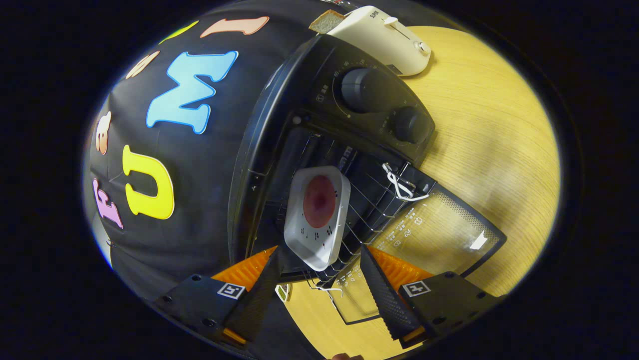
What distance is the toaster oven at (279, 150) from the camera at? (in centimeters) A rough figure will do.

9

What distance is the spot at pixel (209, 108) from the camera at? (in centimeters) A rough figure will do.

38

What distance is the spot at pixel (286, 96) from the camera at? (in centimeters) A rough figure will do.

8

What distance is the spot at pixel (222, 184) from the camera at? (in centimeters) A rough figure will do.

49

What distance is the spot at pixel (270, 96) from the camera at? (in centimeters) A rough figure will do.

8

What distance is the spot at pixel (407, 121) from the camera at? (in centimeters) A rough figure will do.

11

